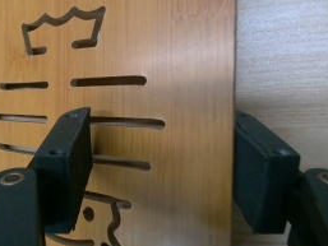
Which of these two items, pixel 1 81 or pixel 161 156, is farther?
pixel 1 81

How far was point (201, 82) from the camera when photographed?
87 mm

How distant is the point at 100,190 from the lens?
101 millimetres

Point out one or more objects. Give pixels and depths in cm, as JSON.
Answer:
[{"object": "board", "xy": [180, 41], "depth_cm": 8.8}]

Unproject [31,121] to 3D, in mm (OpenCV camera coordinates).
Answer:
(-60, 0, 120)

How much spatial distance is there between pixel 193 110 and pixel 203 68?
1.3 centimetres

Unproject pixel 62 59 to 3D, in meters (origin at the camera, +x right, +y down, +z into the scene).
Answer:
(-0.041, -0.026, 0.107)

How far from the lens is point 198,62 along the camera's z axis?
0.087 meters

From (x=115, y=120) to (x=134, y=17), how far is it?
36 mm

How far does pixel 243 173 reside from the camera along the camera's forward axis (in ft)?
0.272

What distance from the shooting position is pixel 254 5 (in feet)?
0.360

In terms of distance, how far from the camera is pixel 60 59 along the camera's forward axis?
0.107 m

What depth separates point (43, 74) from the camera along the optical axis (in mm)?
113

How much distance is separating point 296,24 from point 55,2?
93mm

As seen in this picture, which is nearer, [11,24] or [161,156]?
[161,156]

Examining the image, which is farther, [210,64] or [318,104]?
[318,104]

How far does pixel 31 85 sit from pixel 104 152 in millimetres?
54

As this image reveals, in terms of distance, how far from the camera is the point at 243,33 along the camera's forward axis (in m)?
0.112
